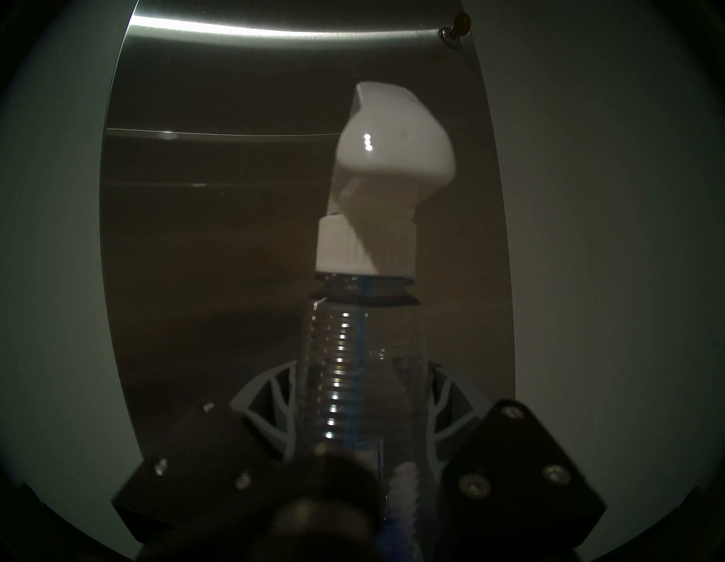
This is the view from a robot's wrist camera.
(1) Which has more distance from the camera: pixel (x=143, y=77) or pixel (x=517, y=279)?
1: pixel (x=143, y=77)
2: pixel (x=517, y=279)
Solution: 2
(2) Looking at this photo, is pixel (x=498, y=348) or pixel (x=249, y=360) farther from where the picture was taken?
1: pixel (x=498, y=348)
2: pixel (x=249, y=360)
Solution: 1
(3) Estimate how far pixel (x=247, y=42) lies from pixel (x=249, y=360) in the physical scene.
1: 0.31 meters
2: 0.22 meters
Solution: 2
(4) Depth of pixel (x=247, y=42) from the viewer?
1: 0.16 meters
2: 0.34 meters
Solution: 1
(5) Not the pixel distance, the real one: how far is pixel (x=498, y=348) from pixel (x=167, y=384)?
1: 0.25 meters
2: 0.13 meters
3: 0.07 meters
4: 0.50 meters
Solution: 1
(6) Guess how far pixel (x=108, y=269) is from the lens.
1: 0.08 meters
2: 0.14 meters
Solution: 2
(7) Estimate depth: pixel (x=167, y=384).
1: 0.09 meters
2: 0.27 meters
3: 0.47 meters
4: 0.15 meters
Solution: 4
